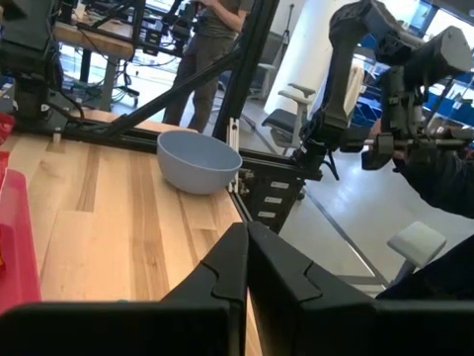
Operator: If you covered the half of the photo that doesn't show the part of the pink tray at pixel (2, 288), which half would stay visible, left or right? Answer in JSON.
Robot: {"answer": "left"}
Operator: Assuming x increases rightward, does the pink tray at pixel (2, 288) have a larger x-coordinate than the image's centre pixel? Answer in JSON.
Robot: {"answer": "no"}
